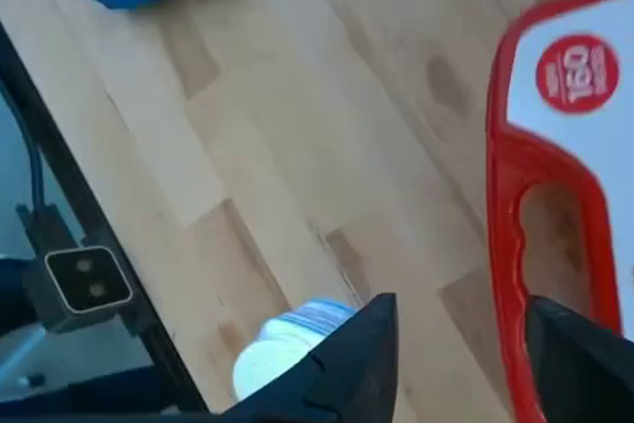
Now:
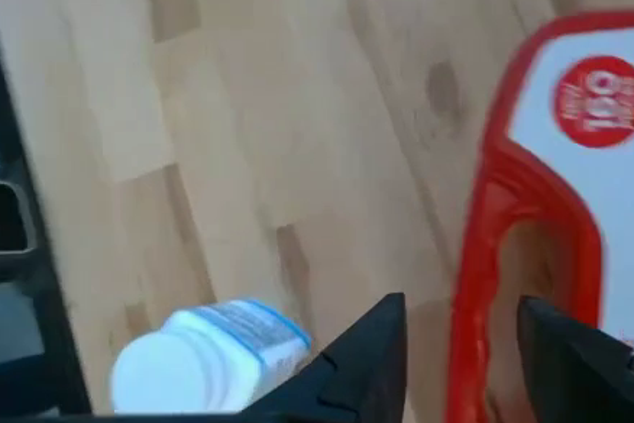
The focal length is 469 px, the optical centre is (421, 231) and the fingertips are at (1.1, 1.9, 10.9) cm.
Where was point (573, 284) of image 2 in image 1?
[586, 232]
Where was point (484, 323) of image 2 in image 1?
[519, 278]
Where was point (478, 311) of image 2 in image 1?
[513, 268]
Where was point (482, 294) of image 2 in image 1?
[513, 254]
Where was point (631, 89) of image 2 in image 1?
[601, 57]
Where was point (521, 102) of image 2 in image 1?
[512, 88]
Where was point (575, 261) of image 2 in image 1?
[584, 212]
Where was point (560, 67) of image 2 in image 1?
[539, 52]
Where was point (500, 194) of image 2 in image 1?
[510, 170]
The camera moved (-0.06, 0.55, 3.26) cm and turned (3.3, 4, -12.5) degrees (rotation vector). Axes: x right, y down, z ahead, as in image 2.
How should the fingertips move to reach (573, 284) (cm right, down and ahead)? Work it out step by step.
In image 1: (586, 232)
Lens distortion: small
With the camera's turn undone = (586, 232) rotated by (-3.3, -4, 12.5) degrees = (544, 290)
Parallax in x = 544 - 573 = -29 px
Pixels from centre = 544 - 421 = 123 px
Depth = (focal length * move right - pixels from centre * move ahead) / parallax = (469 * (-0.06) - 123 * 3.26) / (-29) = (-28.14 - 400.98) / (-29) = -429.12 / (-29) = 14.8 cm
Right of the camera = (x - centre x) * depth / focal length = (573 - 421) * 14.8 / 469 = 4.8 cm
Down from the camera = (y - centre y) * depth / focal length = (284 - 231) * 14.8 / 469 = 1.7 cm
From the fingertips = (right, down, depth) - fingertips = (4.8, 1.7, 14.8) - (1.1, 1.9, 10.9) = (3.7, -0.2, 3.9) cm
Between the fingers? no
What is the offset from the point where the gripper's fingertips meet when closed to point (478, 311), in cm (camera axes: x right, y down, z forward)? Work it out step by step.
In image 1: (513, 268)
Lens distortion: small
With the camera's turn undone = (513, 268) rotated by (-3.3, -4, 12.5) degrees = (467, 310)
Parallax in x = 467 - 478 = -11 px
Pixels from centre = 467 - 421 = 46 px
Depth = (focal length * move right - pixels from centre * move ahead) / parallax = (469 * (-0.06) - 46 * 3.26) / (-11) = (-28.14 - 149.96) / (-11) = -178.1 / (-11) = 16.2 cm
Right of the camera = (x - centre x) * depth / focal length = (478 - 421) * 16.2 / 469 = 2.0 cm
Down from the camera = (y - centre y) * depth / focal length = (311 - 231) * 16.2 / 469 = 2.8 cm
From the fingertips = (right, down, depth) - fingertips = (2.0, 2.8, 16.2) - (1.1, 1.9, 10.9) = (0.9, 0.9, 5.3) cm
Between the fingers? no
